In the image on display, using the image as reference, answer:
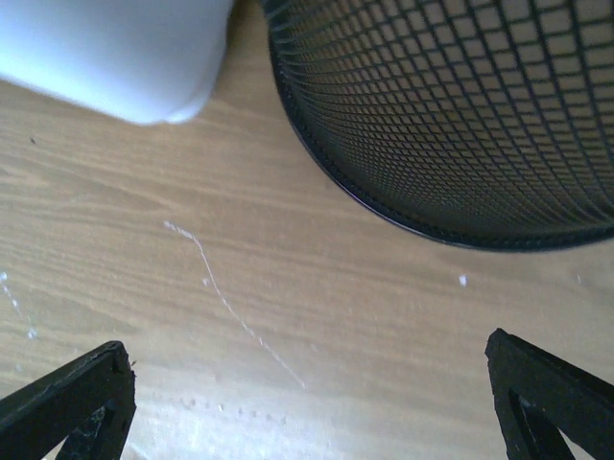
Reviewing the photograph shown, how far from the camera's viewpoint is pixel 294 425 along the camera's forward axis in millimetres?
192

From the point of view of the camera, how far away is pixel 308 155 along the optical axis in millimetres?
194

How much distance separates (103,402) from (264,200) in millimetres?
129

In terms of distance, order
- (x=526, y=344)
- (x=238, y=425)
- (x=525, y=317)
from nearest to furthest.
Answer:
(x=526, y=344), (x=525, y=317), (x=238, y=425)

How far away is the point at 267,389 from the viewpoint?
19.5 centimetres

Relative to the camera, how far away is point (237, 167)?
20.1cm

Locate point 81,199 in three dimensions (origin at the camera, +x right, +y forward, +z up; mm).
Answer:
(-133, 218, 19)

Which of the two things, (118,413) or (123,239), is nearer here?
(118,413)

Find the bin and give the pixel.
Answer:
(460, 115)

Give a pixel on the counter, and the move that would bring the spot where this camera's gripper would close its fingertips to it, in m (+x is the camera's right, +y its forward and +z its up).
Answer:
(336, 317), offset (0.014, 0.094, -0.011)

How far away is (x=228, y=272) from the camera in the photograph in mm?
200

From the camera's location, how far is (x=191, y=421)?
20.2 cm

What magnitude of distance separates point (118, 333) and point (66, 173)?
3.91 inches

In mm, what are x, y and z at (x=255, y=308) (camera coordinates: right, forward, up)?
(-28, 197, -40)

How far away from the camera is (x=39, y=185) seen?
223 millimetres

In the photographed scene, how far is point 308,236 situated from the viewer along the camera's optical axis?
193mm

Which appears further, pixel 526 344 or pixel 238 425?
pixel 238 425

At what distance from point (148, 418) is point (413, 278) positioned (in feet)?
0.535

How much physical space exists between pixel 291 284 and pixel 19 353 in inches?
6.79
